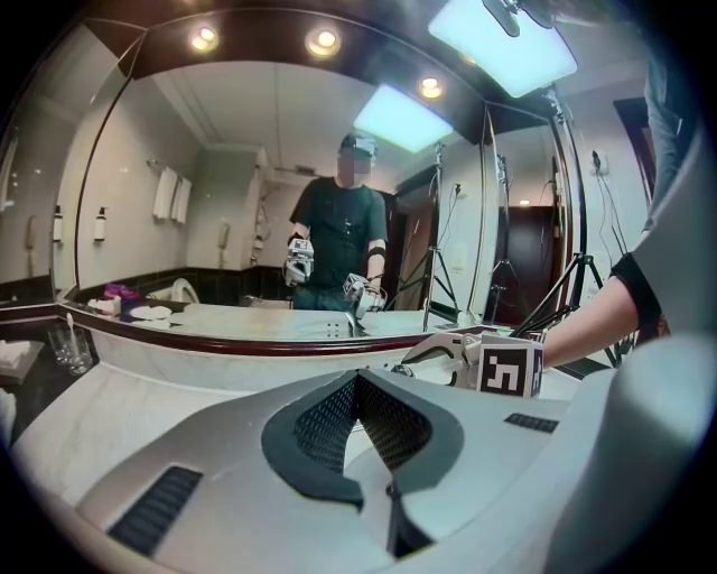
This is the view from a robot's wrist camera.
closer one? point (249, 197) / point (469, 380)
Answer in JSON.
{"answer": "point (469, 380)"}
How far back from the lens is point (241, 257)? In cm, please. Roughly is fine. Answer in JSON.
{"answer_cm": 144}
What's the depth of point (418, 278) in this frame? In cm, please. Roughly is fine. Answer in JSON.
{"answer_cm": 89}
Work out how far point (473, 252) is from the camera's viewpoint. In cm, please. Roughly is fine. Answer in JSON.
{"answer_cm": 86}
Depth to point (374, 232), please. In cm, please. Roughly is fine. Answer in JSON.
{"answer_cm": 94}
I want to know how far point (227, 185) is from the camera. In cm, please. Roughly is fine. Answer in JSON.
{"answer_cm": 124}
